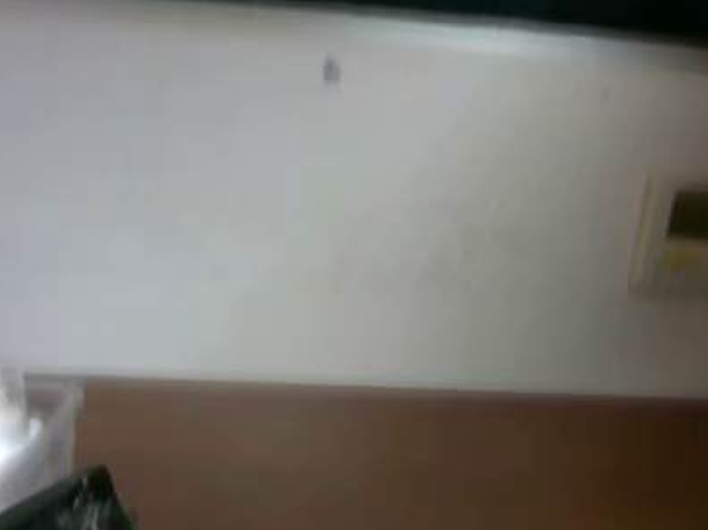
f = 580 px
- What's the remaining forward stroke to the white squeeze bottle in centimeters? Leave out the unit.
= 18.8
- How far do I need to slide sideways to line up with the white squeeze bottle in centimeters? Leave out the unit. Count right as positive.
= -22.4
